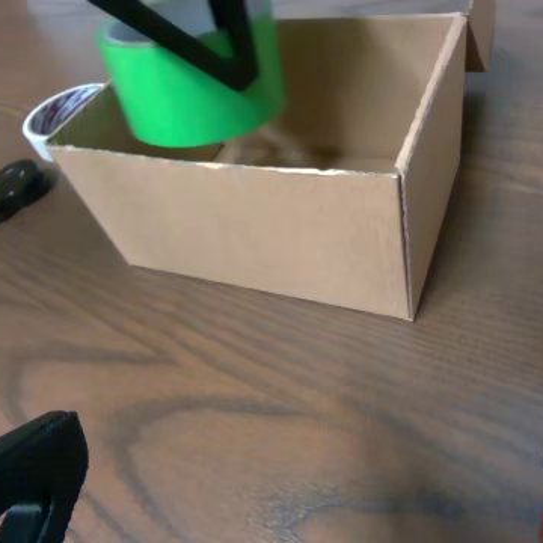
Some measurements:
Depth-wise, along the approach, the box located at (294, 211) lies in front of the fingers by 5.2 inches.
